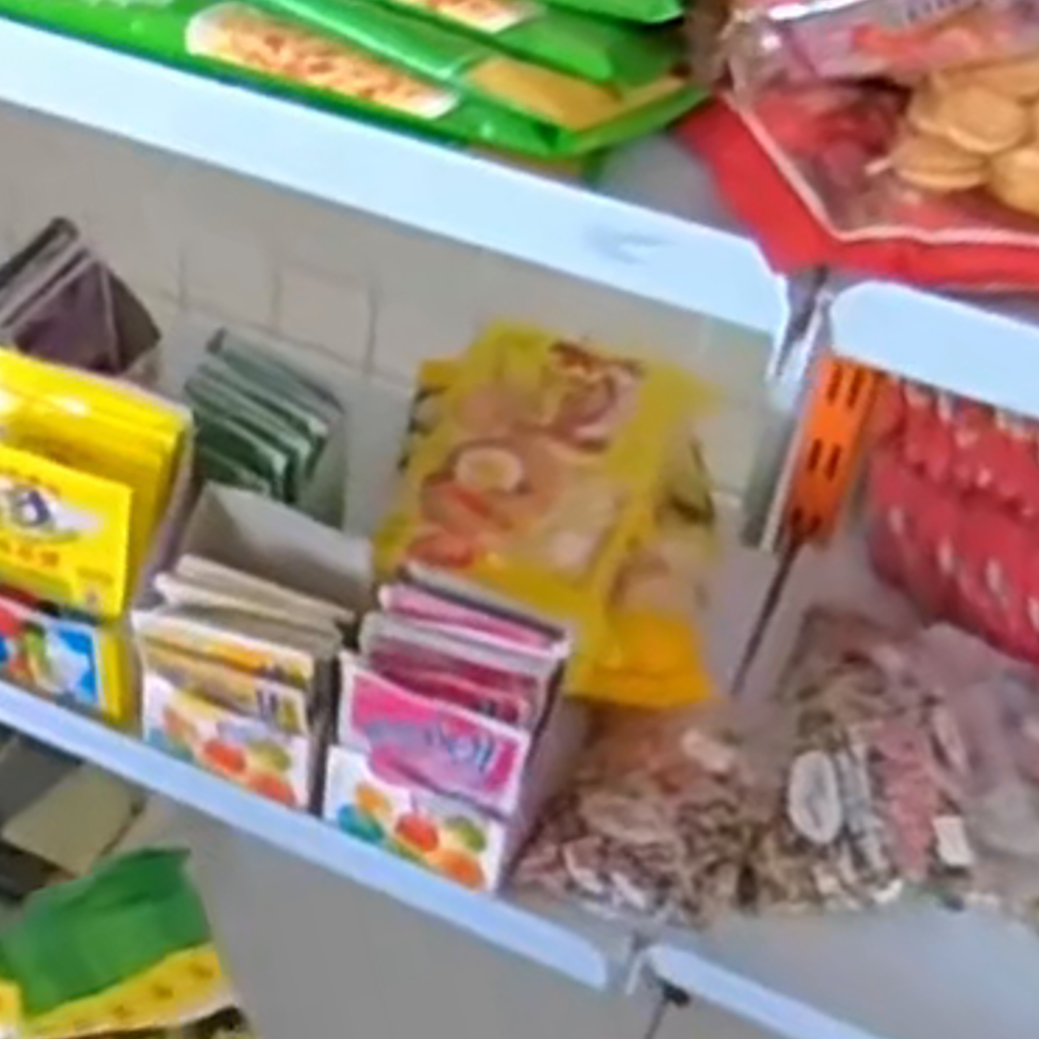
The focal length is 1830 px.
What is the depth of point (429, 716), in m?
0.73
